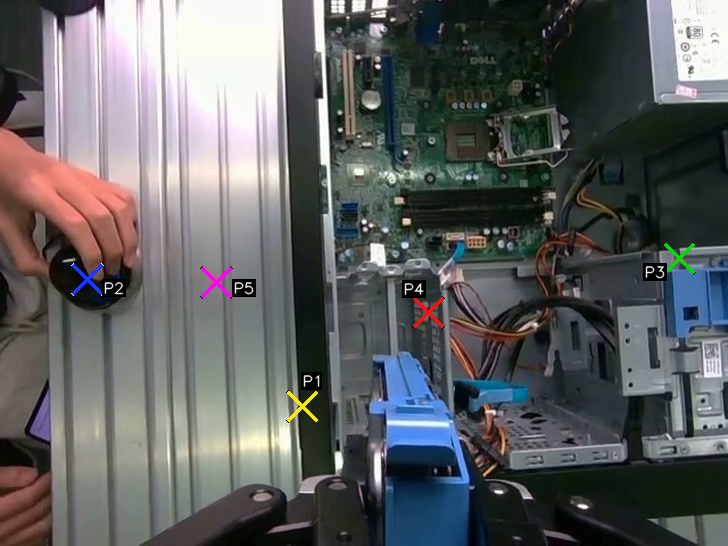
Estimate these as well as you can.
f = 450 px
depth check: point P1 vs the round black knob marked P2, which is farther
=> the round black knob marked P2
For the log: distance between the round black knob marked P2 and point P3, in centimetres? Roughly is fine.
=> 47cm
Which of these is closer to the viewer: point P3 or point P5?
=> point P3
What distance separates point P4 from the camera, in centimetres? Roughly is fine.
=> 37cm
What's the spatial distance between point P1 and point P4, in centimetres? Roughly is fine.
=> 14cm
